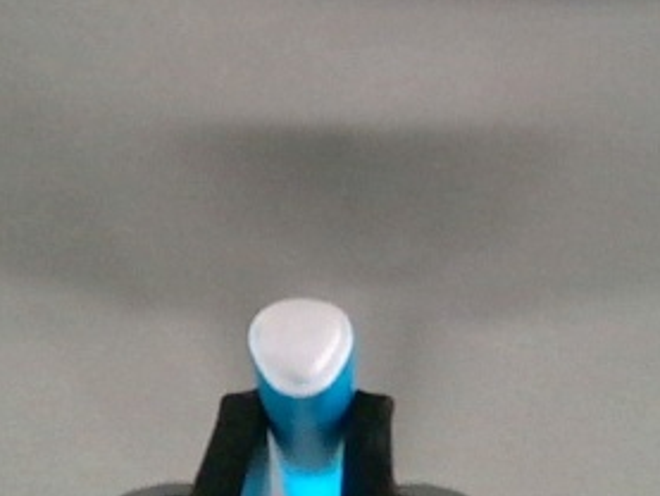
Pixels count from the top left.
- How far does the surface at (592, 416) sit from the blue marker at (301, 420) (cm)?
- Approximately 10.4 centimeters
- does the camera sit more than 8 centimeters from the blue marker at (301, 420)
- Yep
- Need to know the nearer one: the surface at (494, 492) or the surface at (146, 232).
- The surface at (146, 232)
- Let me know the depth of the surface at (391, 79). Report lengths in cm.
- Approximately 13.6 centimeters
- Are the camera and the surface at (113, 392) separated by more than 40 centimeters?
- Nope
- Compared with the surface at (144, 408), is the surface at (604, 354) closer to the camera?
- Yep
- what depth is the surface at (592, 416) at
Report lengths in cm.
- Approximately 22.6 centimeters
